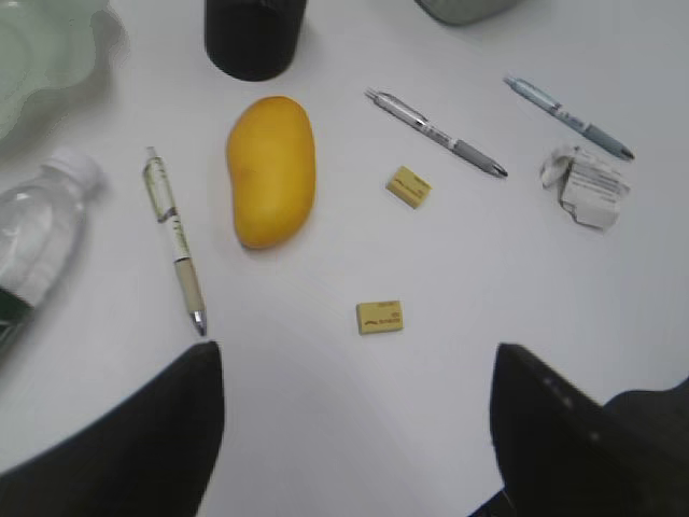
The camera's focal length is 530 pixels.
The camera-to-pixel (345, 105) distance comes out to 0.46 meters.
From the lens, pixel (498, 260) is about 0.44 meters away.
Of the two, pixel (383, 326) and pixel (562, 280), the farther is pixel (562, 280).
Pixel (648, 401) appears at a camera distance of 0.42 meters.
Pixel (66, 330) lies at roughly 0.34 meters from the camera.
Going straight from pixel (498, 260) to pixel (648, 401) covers 0.16 meters.
